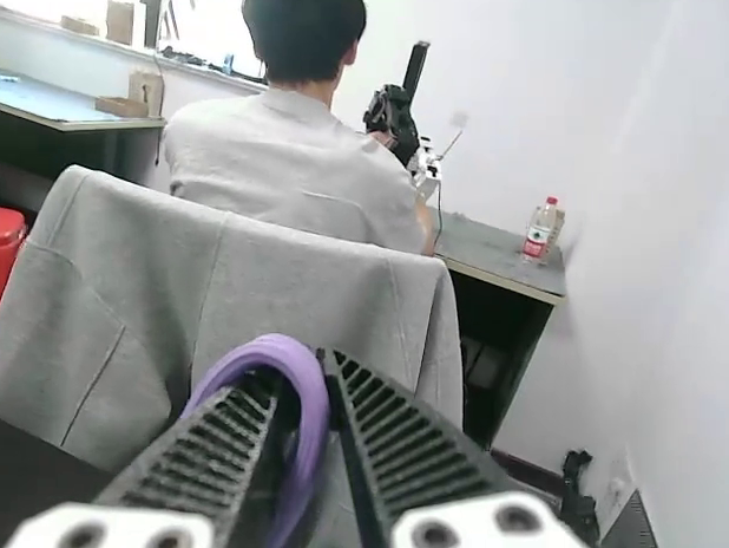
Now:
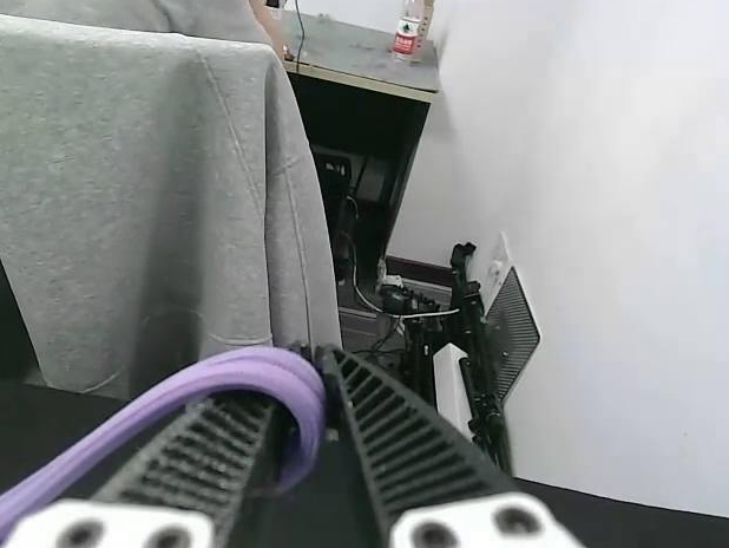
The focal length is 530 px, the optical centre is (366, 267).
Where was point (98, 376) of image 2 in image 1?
hidden
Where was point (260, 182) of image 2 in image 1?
[414, 369]
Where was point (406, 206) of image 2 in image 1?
[519, 399]
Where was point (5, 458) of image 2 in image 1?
out of view
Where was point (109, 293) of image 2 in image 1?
hidden
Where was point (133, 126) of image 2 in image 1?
[326, 311]
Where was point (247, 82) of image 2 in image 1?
[420, 286]
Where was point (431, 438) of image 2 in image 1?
on the gripper
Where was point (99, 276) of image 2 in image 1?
hidden
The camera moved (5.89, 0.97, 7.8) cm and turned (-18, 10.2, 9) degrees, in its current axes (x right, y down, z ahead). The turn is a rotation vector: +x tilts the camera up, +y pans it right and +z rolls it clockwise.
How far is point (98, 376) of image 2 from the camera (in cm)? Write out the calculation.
In image 1: hidden, so can't triangulate
Depth ≈ 61.6 cm
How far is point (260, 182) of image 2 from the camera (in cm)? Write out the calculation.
In image 1: (414, 369)
Lens distortion: small
Without the rotation = (414, 369) rotated by (18, -10.2, -9) degrees = (321, 200)
Shift in x = 321 - 260 = 61 px
Pixels from centre = 321 - 366 = -45 px
Depth = (focal length · move right - pixels from centre · move ahead) / shift = (530 · 5.89 - (-45) · 7.8) / 61 = (3121.7 - (-351)) / 61 = 3472.7 / 61 = 56.9 cm
